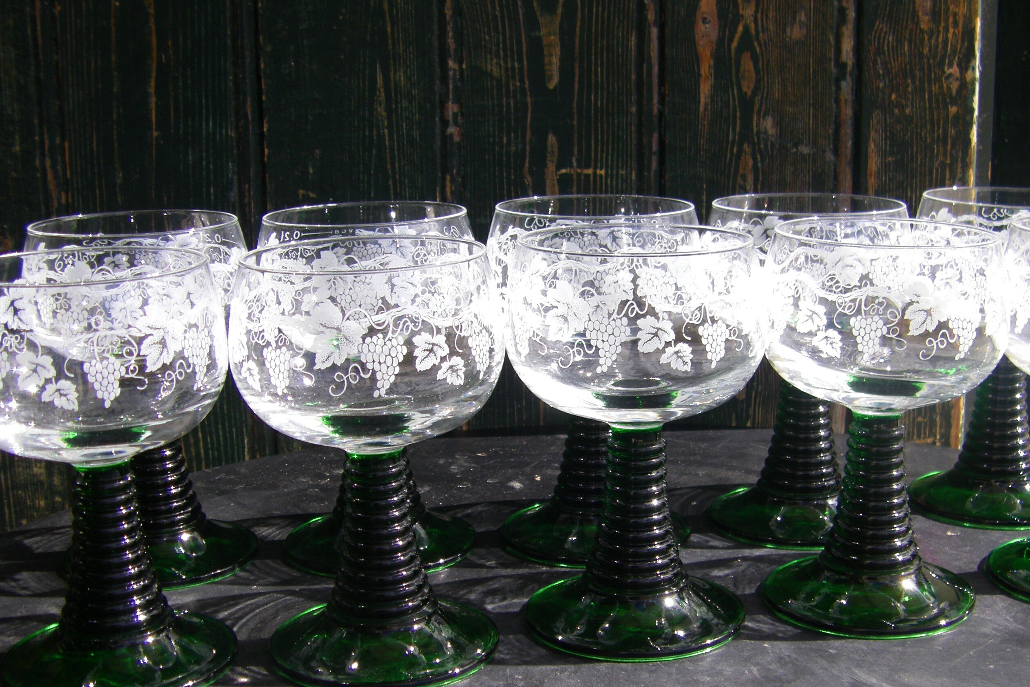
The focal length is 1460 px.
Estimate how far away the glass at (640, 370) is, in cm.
49.5
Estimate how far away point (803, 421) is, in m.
0.553
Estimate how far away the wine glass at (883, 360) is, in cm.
51.3
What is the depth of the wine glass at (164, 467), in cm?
55.8
